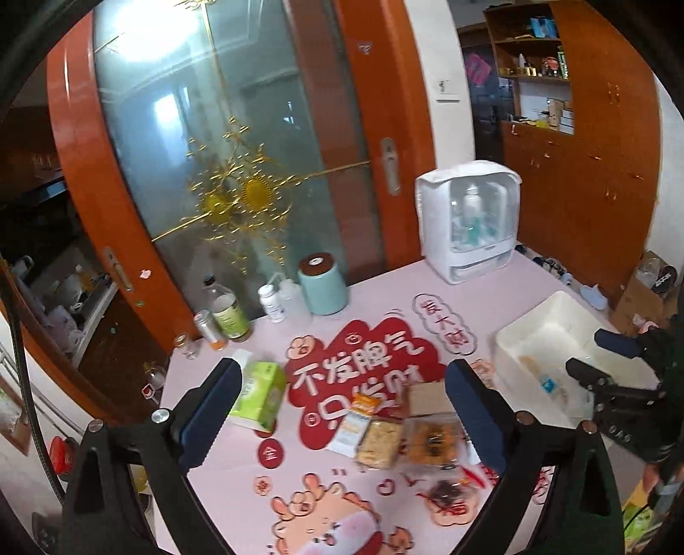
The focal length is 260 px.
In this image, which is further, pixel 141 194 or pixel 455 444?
pixel 141 194

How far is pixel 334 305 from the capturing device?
2.209 feet

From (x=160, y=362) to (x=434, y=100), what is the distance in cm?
197.1

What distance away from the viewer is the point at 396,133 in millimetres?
581

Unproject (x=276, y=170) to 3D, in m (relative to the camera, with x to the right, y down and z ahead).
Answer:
(-0.153, -0.287, 0.574)

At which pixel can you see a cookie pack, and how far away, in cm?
[431,439], 34.4 cm

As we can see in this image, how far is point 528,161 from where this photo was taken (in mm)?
1504

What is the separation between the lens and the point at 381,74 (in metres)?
0.481

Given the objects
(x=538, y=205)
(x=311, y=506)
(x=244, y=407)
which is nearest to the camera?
(x=311, y=506)

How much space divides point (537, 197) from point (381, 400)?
6.901ft

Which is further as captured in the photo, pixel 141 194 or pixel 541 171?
pixel 541 171

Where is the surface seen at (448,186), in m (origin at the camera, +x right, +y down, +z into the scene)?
(0.241, -0.230, 0.519)

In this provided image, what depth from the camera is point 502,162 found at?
7.323 ft

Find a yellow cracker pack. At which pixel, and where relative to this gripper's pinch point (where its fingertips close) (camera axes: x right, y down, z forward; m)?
(378, 444), offset (0.063, 0.217, 0.241)

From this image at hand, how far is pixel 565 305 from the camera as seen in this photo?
438 millimetres

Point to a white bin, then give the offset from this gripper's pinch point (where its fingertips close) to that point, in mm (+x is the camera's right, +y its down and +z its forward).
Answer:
(538, 316), offset (434, 25, 322)

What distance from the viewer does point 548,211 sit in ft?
5.016

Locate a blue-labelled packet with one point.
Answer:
(547, 384)

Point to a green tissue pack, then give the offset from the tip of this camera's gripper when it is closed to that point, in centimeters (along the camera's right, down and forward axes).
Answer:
[258,397], offset (-15.1, 16.7, 31.4)

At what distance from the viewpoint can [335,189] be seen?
0.654 m

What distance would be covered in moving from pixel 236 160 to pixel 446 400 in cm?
66.6

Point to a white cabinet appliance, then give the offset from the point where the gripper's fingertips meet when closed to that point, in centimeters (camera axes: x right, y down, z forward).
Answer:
(466, 222), offset (31.9, -20.4, 46.7)

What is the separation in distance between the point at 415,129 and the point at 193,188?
58.0 cm
